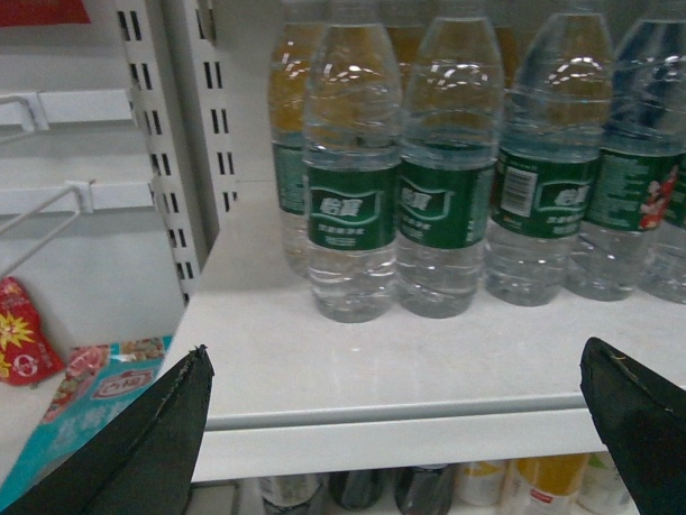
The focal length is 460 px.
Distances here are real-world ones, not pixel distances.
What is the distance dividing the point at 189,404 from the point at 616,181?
0.319 meters

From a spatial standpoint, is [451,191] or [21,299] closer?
[451,191]

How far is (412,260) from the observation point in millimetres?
319

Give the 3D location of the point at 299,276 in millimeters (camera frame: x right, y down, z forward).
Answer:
(-38, 17, 398)

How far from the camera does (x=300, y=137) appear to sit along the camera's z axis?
12.89 inches

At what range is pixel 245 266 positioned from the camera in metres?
0.417

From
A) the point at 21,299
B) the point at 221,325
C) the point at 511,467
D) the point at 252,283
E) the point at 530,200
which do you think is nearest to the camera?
the point at 530,200

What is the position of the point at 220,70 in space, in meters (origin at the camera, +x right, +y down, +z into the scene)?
(-0.131, -0.202, 0.490)

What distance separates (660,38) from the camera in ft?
0.898

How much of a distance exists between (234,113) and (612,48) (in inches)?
14.75

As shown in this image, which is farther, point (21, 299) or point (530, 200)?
point (21, 299)

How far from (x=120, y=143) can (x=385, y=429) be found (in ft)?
1.434

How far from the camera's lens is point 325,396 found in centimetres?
27.4

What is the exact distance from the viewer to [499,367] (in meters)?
0.290

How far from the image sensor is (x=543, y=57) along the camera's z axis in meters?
0.276

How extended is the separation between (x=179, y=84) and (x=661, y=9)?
0.457 meters

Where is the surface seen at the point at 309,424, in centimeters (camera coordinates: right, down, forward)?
(-2.0, 10.0, 26.6)

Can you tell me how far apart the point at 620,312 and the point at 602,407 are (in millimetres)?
292

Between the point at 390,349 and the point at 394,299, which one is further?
the point at 394,299

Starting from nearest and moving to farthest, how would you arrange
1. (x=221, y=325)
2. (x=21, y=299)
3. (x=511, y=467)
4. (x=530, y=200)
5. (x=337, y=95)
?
(x=337, y=95) < (x=530, y=200) < (x=221, y=325) < (x=511, y=467) < (x=21, y=299)

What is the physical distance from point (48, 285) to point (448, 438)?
558 millimetres

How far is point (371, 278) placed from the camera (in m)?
0.319

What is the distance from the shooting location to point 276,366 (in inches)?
11.75
